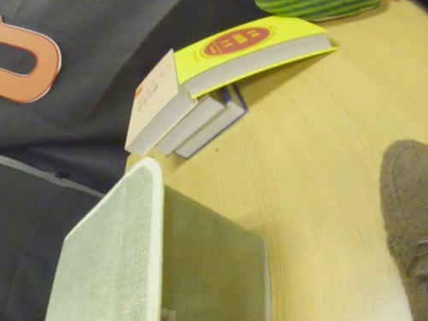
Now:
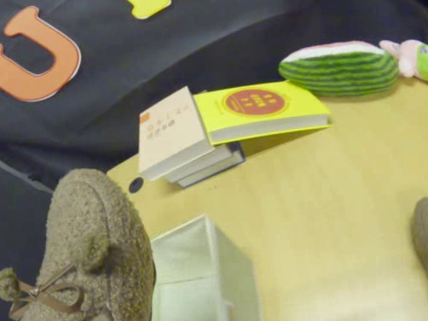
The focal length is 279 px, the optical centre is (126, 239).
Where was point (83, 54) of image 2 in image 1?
[60, 44]
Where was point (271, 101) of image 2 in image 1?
[254, 35]
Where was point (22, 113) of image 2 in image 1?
[27, 114]
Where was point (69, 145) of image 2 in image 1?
[82, 136]
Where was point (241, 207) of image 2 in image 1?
[247, 169]
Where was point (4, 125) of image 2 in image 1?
[17, 129]
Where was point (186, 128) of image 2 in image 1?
[166, 88]
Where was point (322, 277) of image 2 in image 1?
[355, 255]
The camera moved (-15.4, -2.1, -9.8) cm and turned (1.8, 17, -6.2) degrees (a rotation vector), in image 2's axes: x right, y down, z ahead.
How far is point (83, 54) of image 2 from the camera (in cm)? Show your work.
Match in image 1: (60, 44)
Lens distortion: too large to triangulate
Depth by eye ≈ 60.4 cm
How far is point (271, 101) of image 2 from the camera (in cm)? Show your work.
Match in image 1: (254, 35)
Lens distortion: too large to triangulate
Depth by eye ≈ 46.5 cm
